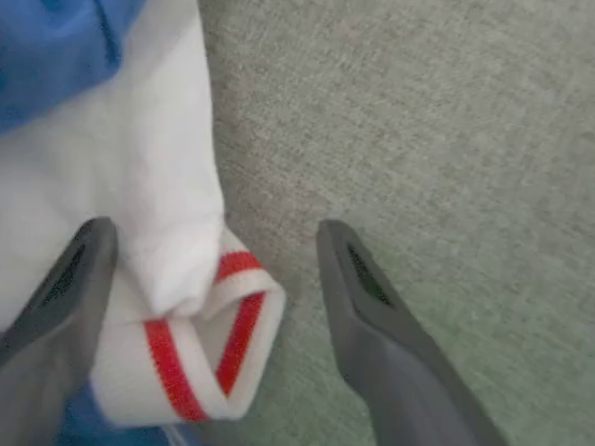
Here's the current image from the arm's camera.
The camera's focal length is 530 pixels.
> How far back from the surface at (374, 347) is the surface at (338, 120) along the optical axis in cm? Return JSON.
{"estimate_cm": 2.4}
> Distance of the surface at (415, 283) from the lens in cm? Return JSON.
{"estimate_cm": 10.9}
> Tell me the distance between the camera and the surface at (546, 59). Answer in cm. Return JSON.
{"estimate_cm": 11.3}
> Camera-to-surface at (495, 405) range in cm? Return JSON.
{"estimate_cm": 11.0}
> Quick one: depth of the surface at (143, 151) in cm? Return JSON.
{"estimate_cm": 9.4}
